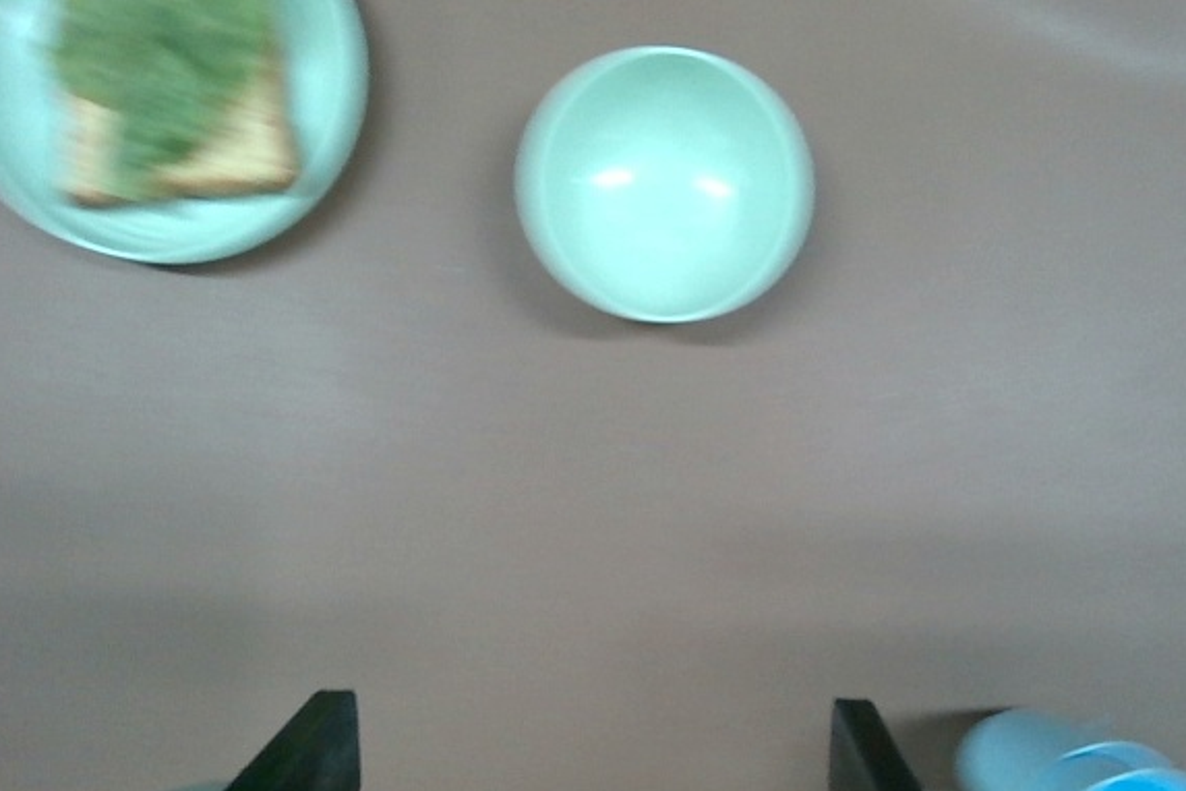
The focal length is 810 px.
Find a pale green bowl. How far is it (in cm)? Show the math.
Position in the image: (665, 174)
Opposite edges: (664, 48), (664, 321)
Span in the image = 321 - 48 = 273 px
Physical span ~ 13.3 cm
Depth = focal length * physical span / span in the image = 810 * 13.3 / 273 = 39.5 cm
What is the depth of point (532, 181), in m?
0.393
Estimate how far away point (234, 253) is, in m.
0.429
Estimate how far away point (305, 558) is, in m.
0.431
